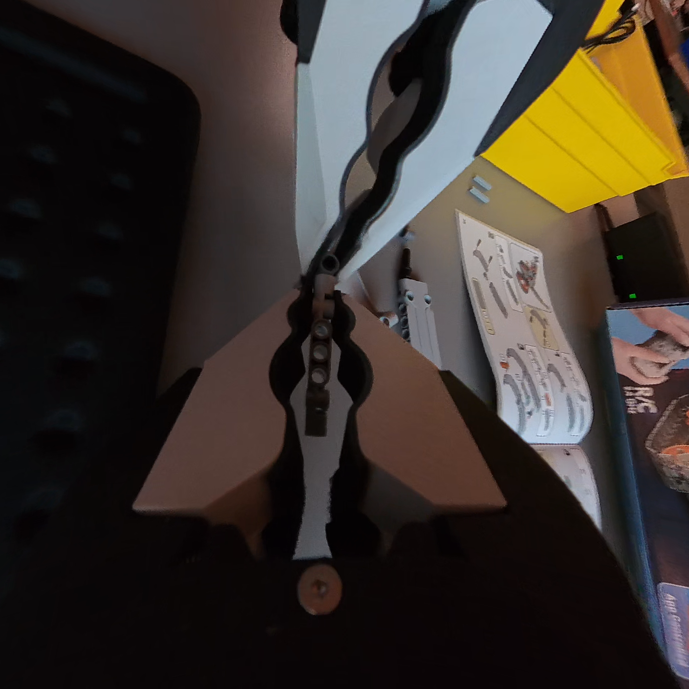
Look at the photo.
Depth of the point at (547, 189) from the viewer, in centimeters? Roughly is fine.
39 cm
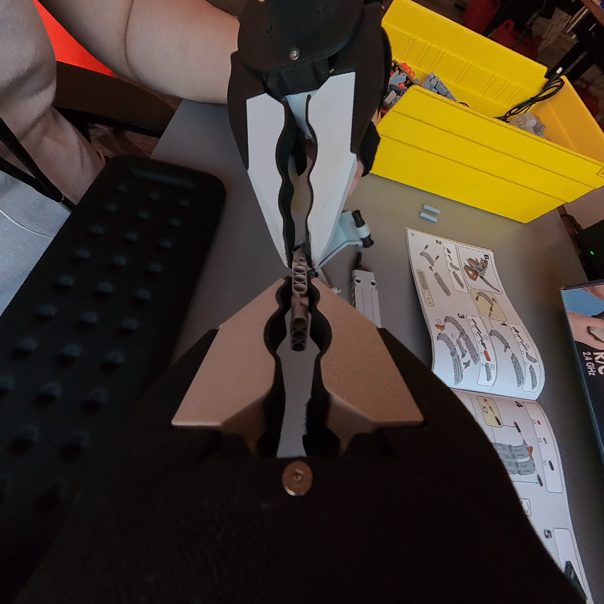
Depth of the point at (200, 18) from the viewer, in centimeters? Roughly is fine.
23 cm
